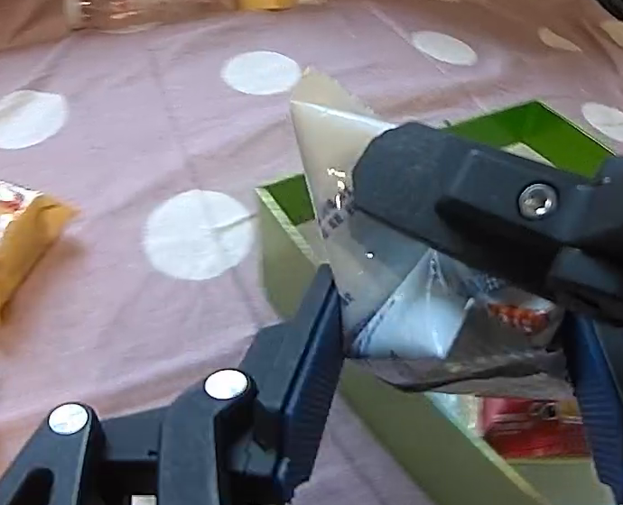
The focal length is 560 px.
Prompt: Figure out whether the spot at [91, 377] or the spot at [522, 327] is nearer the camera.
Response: Looks like the spot at [522, 327].

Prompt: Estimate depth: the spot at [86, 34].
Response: About 47.8 cm from the camera.

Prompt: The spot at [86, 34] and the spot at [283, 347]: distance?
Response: roughly 48.9 cm

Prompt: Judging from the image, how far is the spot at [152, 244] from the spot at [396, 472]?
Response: About 18.3 cm.

